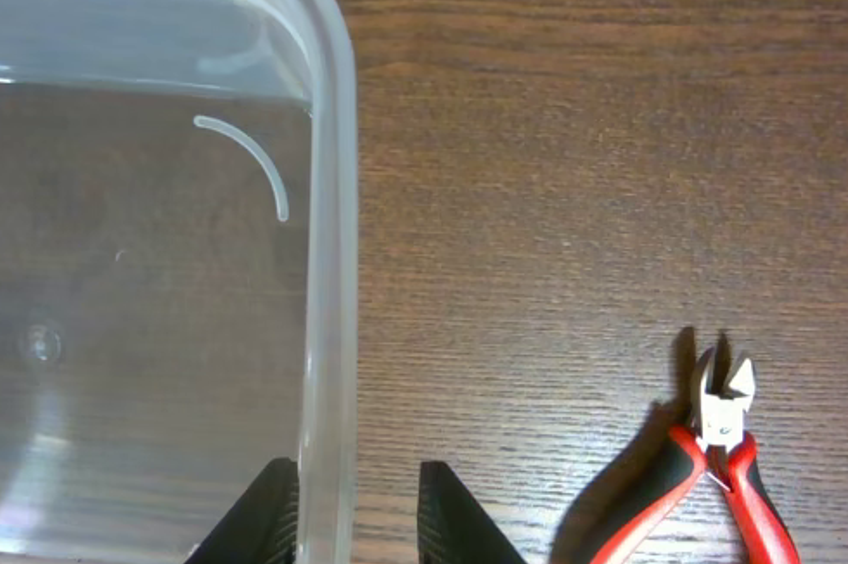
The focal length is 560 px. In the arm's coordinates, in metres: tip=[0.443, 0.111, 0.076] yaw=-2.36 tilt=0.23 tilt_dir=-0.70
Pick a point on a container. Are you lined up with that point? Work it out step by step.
Container: at (83, 168)
Where the gripper would land: (359, 338)
Error right in the image ≈ -0.085 m
Error up in the image ≈ 0.052 m
Image right, in the arm's axes = (cos(yaw), sin(yaw)) = (cos(-2.36), sin(-2.36)) = (-0.710, -0.704)
Image up, in the arm's axes = (-sin(yaw), cos(yaw)) = (0.704, -0.710)
Move = error right × image right + error up × image up = -0.085 × (-0.710, -0.704) + 0.052 × (0.704, -0.710) = (0.097, 0.023) m
New position = tip + move = (0.443, 0.111) + (0.097, 0.023) = (0.540, 0.134) m
Distance to move = √(0.097² + 0.023²) = 0.100 m
Lined up (within 0.02 m)? 0.100 ≥ 0.02, so no
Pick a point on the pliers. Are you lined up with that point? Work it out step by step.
Pliers: at (710, 447)
Where the gripper would land: (359, 338)
Error right in the image ≈ 0.109 m
Error up in the image ≈ -0.031 m
Image right, in the arm's axes = (cos(yaw), sin(yaw)) = (cos(-2.36), sin(-2.36)) = (-0.710, -0.704)
Image up, in the arm's axes = (-sin(yaw), cos(yaw)) = (0.704, -0.710)
Move = error right × image right + error up × image up = 0.109 × (-0.710, -0.704) + (-0.031) × (0.704, -0.710) = (-0.099, -0.055) m
New position = tip + move = (0.443, 0.111) + (-0.099, -0.055) = (0.344, 0.056) m
Distance to move = √((-0.099)² + (-0.055)²) = 0.113 m
Lined up (within 0.02 m)? 0.113 ≥ 0.02, so no
